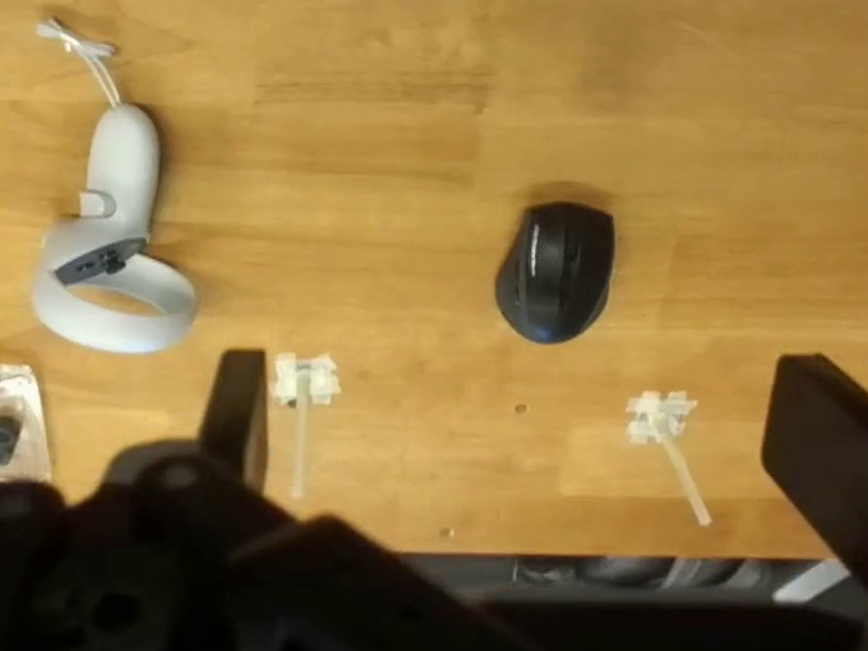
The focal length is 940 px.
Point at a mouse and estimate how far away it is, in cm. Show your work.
Location: (555, 275)
Opposite edges: (543, 343), (566, 201)
Span in pixels = √((566 − 543)² + (343 − 201)²) = 144 px
Actual span ≈ 9.2 cm
Depth = focal length × actual span ÷ span in pixels = 940 × 9.2 ÷ 144 = 60.1 cm
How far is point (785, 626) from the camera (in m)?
0.092
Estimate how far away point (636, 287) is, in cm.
60.6
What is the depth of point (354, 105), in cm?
53.8
